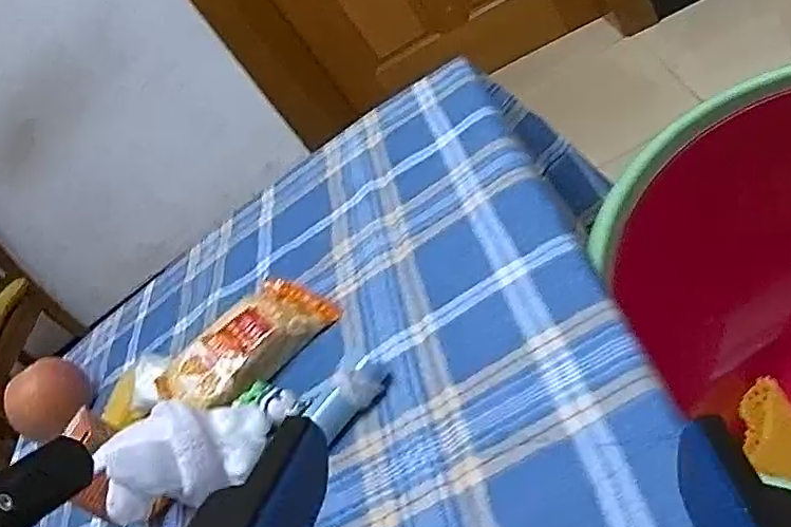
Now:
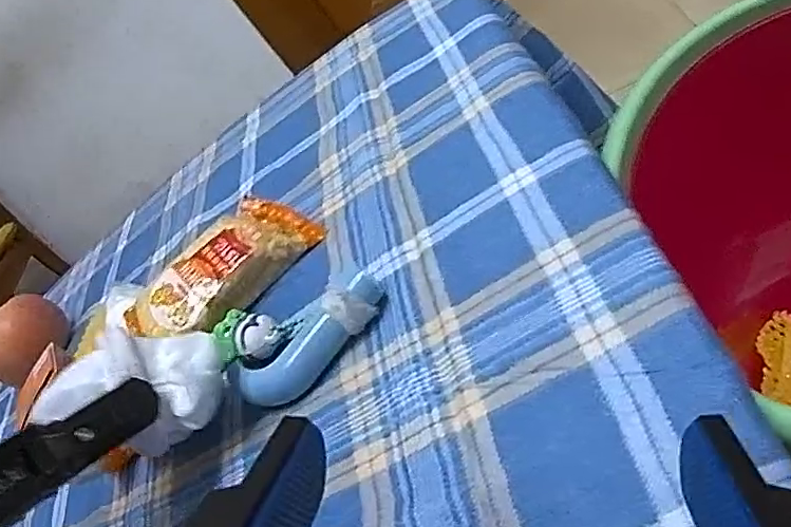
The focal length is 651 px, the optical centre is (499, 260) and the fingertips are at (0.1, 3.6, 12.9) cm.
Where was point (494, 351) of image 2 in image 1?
[490, 425]
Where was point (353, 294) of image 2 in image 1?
[359, 373]
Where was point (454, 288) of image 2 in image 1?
[455, 369]
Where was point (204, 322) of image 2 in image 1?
[230, 391]
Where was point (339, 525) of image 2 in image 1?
out of view
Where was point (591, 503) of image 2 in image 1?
out of view
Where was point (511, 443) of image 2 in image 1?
[504, 503]
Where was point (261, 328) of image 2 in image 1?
[283, 402]
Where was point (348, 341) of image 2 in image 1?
[356, 414]
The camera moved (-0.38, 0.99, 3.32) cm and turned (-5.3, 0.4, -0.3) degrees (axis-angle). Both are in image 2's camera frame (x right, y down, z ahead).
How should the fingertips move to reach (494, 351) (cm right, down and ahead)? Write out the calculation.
In image 1: (490, 425)
Lens distortion: too large to triangulate
Depth by eye ≈ 20.6 cm
Right of the camera = (x − centre x) × depth ÷ focal length = (494 − 499) × 20.6 ÷ 651 = -0.2 cm
Down from the camera = (y − centre y) × depth ÷ focal length = (351 − 260) × 20.6 ÷ 651 = 2.9 cm
Offset = (right, down, depth) − fingertips = (-0.2, 2.9, 20.6) − (0.1, 3.6, 12.9) = (-0.3, -0.7, 7.7) cm
Between the fingers? no
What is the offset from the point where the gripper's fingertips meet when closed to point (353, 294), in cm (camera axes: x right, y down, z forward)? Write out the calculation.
In image 1: (359, 373)
Lens distortion: too large to triangulate
Depth by eye ≈ 24.1 cm
Right of the camera = (x − centre x) × depth ÷ focal length = (353 − 499) × 24.1 ÷ 651 = -5.4 cm
Down from the camera = (y − centre y) × depth ÷ focal length = (294 − 260) × 24.1 ÷ 651 = 1.3 cm
Offset = (right, down, depth) − fingertips = (-5.4, 1.3, 24.1) − (0.1, 3.6, 12.9) = (-5.5, -2.3, 11.2) cm
Between the fingers? no
